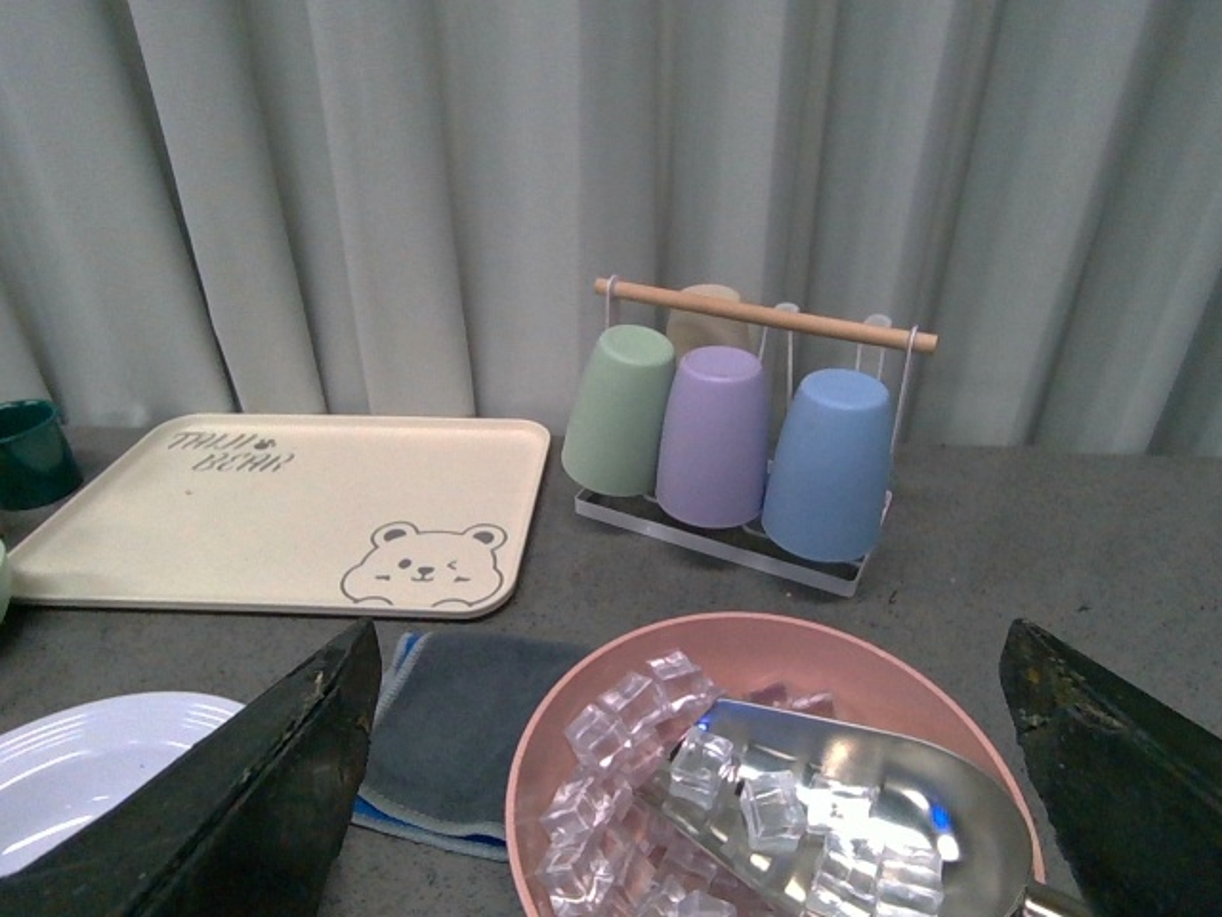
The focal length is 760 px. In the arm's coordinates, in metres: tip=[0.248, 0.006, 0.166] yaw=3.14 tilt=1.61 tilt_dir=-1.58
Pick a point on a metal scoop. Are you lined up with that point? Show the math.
Metal scoop: at (936, 801)
Going straight down, the gripper lands: below the image
Gap right in the image ≈ 0.113 m
Gap up in the image ≈ 0.121 m
Image right, in the arm's axes = (cos(yaw), sin(yaw)) = (cos(3.14), sin(3.14)) = (-1.000, 0.002)
Image up, in the arm's axes = (-sin(yaw), cos(yaw)) = (-0.002, -1.000)
Move = gap right × image right + gap up × image up = 0.113 × (-1.000, 0.002) + 0.121 × (-0.002, -1.000) = (-0.113, -0.121) m
Goal = tip + move = (0.248, 0.006) + (-0.113, -0.121) = (0.135, -0.115) m
Length of the move = √((-0.113)² + (-0.121)²) = 0.166 m
Lined up (within 0.02 m)? 0.166 ≥ 0.02, so no
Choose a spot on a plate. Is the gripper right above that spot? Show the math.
Plate: at (69, 765)
Going straight down, the gripper lands: below the image
Gap right in the image ≈ -0.296 m
Gap up in the image ≈ 0.195 m
Image right, in the arm's axes = (cos(yaw), sin(yaw)) = (cos(3.14), sin(3.14)) = (-1.000, 0.002)
Image up, in the arm's axes = (-sin(yaw), cos(yaw)) = (-0.002, -1.000)
Move = gap right × image right + gap up × image up = -0.296 × (-1.000, 0.002) + 0.195 × (-0.002, -1.000) = (0.296, -0.196) m
Goal = tip + move = (0.248, 0.006) + (0.296, -0.196) = (0.544, -0.190) m
Length of the move = √(0.296² + (-0.196)²) = 0.355 m
Lined up (within 0.02 m)? 0.355 ≥ 0.02, so no
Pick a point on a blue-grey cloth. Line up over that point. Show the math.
Blue-grey cloth: at (464, 688)
Going straight down, the gripper lands: below the image
Gap right in the image ≈ -0.102 m
Gap up in the image ≈ 0.256 m
Image right, in the arm's axes = (cos(yaw), sin(yaw)) = (cos(3.14), sin(3.14)) = (-1.000, 0.002)
Image up, in the arm's axes = (-sin(yaw), cos(yaw)) = (-0.002, -1.000)
Move = gap right × image right + gap up × image up = -0.102 × (-1.000, 0.002) + 0.256 × (-0.002, -1.000) = (0.101, -0.256) m
Goal = tip + move = (0.248, 0.006) + (0.101, -0.256) = (0.349, -0.250) m
Length of the move = √(0.101² + (-0.256)²) = 0.275 m
Lined up before the move (within 0.02 m)? 0.275 ≥ 0.02, so no
